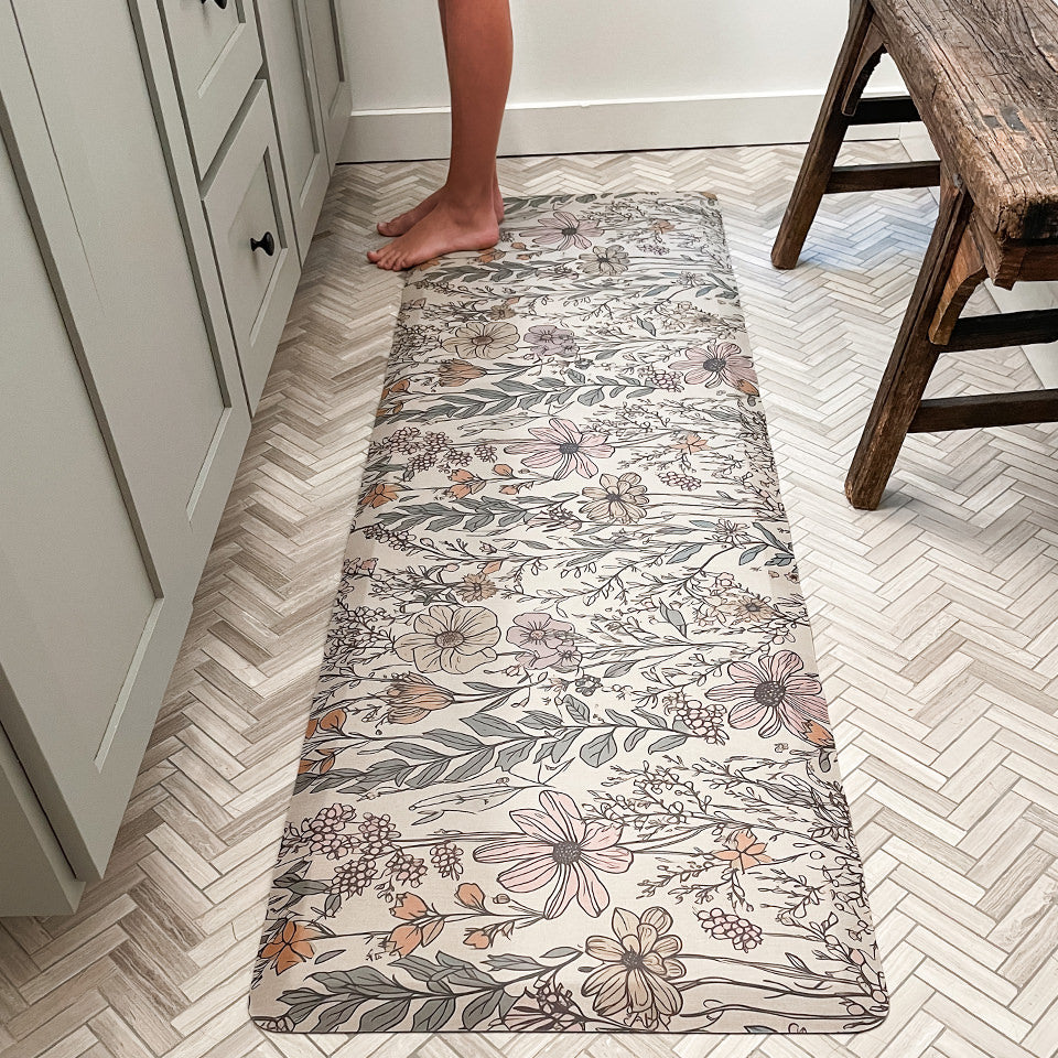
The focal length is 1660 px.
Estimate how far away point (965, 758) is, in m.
1.909
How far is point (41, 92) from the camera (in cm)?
158.7
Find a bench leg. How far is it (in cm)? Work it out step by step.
Position in the image: (915, 351)
Edges: (862, 509), (961, 182)
Apparent size = √((961 − 862)² + (509 − 182)²) = 342 px
True size ≈ 43.2 cm
Distance = focal length × true size ÷ apparent size = 1660 × 43.2 ÷ 342 = 209.7 cm
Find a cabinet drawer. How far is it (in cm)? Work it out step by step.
Position in the image: (252, 237)
Edges: (252, 87), (255, 405)
Apparent size = √((255 − 252)² + (405 − 87)²) = 318 px
True size ≈ 41.6 cm
Distance = focal length × true size ÷ apparent size = 1660 × 41.6 ÷ 318 = 217.2 cm
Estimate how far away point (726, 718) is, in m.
1.946
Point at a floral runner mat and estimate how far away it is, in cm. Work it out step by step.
Position in the image: (568, 670)
Edges: (561, 1027), (581, 201)
Apparent size = √((581 − 561)² + (1027 − 201)²) = 826 px
True size ≈ 98.2 cm
Distance = focal length × true size ÷ apparent size = 1660 × 98.2 ÷ 826 = 197.4 cm
